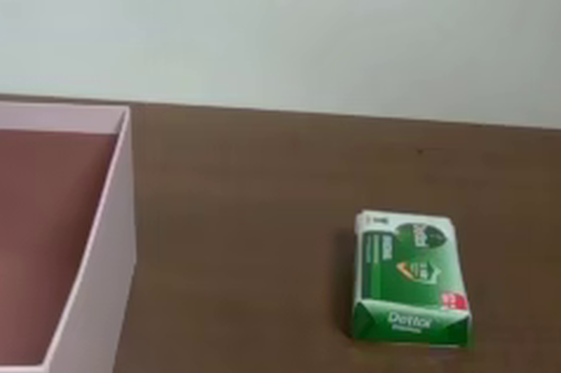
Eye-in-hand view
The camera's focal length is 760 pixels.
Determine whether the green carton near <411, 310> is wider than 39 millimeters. Yes
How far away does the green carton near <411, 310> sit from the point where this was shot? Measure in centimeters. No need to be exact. About 37 centimeters
